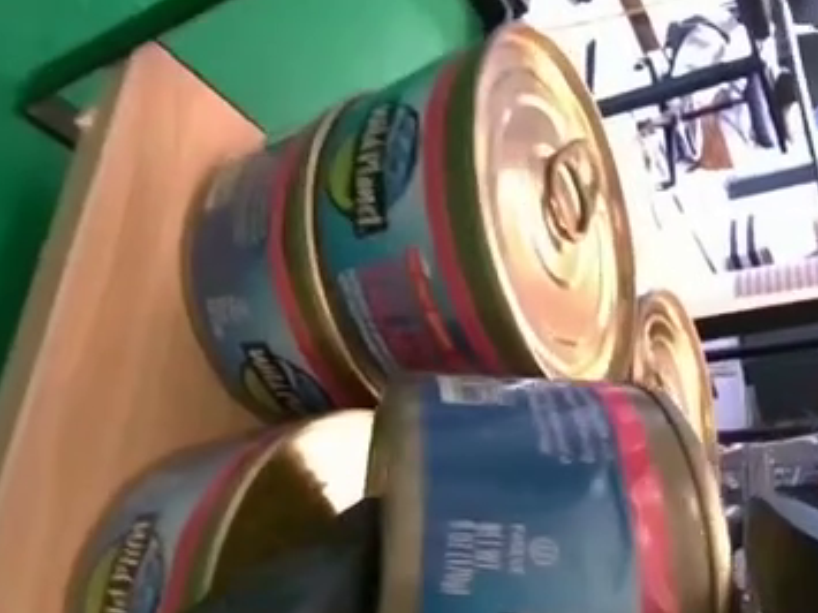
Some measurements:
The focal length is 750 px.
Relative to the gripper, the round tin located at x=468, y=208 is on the left.
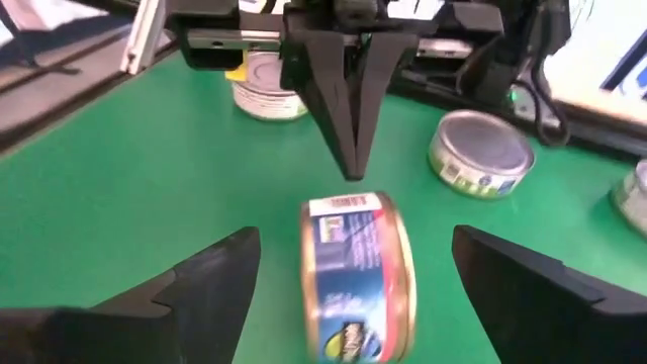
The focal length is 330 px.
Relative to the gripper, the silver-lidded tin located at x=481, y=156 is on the right.
